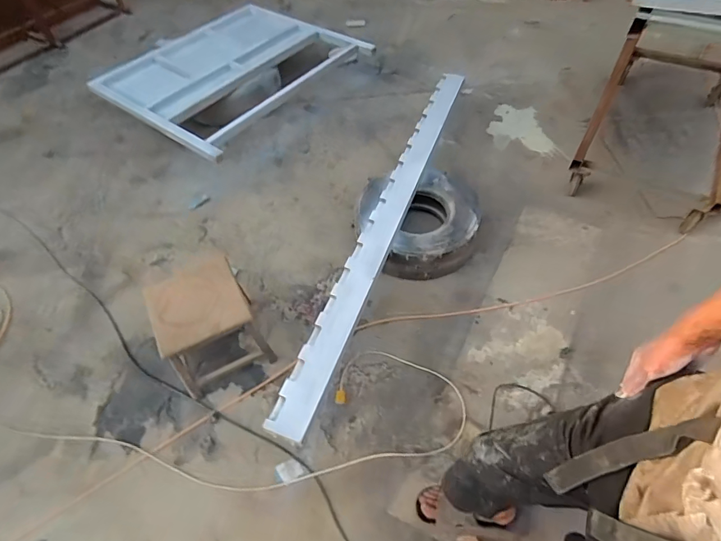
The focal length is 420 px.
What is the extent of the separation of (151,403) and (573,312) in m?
1.477

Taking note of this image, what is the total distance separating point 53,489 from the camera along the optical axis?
1251 mm

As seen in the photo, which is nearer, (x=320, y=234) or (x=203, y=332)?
(x=203, y=332)

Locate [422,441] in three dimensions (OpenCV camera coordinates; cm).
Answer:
(19.3, 52.7, 130.7)

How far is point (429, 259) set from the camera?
5.057 feet

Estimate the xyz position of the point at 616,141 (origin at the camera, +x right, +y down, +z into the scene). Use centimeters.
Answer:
(121.0, -60.8, 199.6)

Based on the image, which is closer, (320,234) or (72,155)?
(320,234)

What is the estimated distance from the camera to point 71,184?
2.056 m

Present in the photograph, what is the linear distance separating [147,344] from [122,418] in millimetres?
260

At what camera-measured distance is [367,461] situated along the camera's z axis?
126.8 centimetres

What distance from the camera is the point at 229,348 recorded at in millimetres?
1469

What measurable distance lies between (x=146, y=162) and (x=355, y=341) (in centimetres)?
144.6

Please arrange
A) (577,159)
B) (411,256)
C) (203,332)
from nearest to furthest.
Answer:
(203,332)
(411,256)
(577,159)

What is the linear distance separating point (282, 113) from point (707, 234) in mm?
2010

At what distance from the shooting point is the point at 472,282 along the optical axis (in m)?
1.618

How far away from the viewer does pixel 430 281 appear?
1614mm

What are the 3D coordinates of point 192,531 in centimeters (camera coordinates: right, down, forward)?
(-47.1, 72.9, 118.5)

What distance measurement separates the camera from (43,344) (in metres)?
1.500

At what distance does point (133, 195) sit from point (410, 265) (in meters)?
1.336

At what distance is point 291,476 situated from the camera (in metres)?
1.254

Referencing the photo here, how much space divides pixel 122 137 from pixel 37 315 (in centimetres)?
103.8

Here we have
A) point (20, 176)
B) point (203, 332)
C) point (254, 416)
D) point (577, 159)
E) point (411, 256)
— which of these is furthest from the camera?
point (20, 176)
